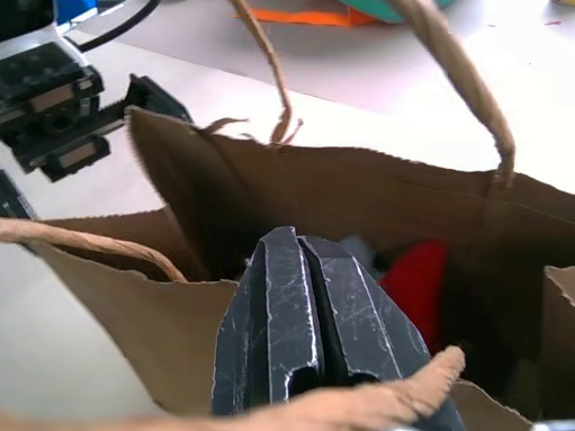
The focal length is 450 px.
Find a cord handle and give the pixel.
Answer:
(278, 428)

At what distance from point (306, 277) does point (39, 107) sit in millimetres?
172

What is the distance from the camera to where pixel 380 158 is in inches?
5.91

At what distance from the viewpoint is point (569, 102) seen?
0.35 m

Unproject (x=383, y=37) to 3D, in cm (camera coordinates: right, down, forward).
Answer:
(9.9, -18.4, 45.4)

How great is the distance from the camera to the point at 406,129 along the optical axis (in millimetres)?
350

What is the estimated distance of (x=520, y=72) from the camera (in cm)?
38.3

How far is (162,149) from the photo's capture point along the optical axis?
16.5cm

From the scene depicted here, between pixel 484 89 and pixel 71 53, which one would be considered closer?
pixel 484 89

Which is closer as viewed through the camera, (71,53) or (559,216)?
(559,216)

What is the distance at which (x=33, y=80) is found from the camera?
0.18 metres

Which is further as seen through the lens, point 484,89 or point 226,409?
point 484,89

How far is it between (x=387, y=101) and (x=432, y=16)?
0.924 ft

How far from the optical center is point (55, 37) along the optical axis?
0.665ft

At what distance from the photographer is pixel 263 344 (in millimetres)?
64

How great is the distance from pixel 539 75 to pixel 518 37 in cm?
6.7

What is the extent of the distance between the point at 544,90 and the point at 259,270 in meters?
0.37

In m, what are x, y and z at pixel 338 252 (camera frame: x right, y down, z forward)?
(0.009, 0.007, 0.082)
